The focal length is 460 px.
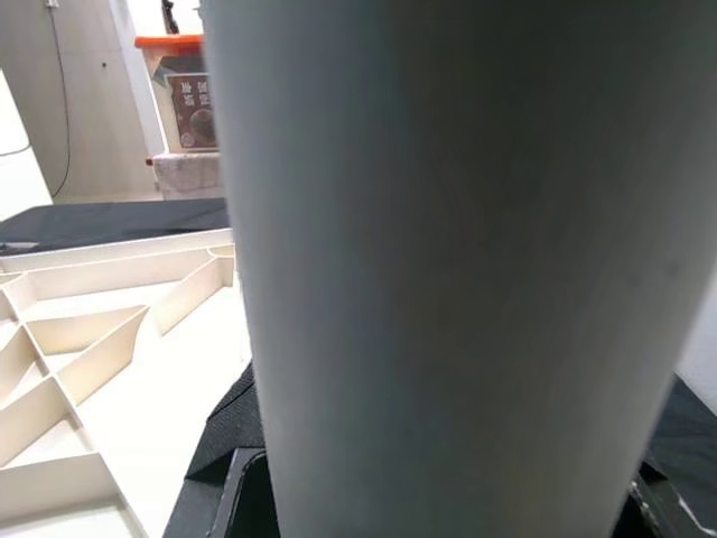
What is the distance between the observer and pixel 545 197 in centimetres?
3.9

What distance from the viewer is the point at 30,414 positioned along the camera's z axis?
0.275 m

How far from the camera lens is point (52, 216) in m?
0.701

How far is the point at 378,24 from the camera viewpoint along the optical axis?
0.120 ft

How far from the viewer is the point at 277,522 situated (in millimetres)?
67

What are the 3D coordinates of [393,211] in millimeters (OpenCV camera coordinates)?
(3, -4, 42)

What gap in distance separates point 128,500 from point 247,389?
0.197 meters

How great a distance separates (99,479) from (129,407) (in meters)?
0.072

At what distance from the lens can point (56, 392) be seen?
0.947 ft

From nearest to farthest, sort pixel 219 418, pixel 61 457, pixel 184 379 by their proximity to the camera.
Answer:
pixel 219 418 < pixel 61 457 < pixel 184 379

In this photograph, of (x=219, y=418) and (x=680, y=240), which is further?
(x=219, y=418)

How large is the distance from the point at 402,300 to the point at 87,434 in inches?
11.63

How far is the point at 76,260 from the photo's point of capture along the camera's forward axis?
47.6 centimetres

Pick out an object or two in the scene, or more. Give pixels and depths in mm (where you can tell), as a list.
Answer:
- gripped leg (448, 269): 43 mm
- printed box (193, 118)
- ribbed tabletop (101, 335): 353 mm

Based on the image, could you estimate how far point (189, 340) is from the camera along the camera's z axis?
0.372 metres

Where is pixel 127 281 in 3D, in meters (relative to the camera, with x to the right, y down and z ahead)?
(-0.237, 0.025, 0.466)

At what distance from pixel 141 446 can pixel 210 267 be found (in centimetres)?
20.2

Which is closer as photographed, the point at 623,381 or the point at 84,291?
the point at 623,381
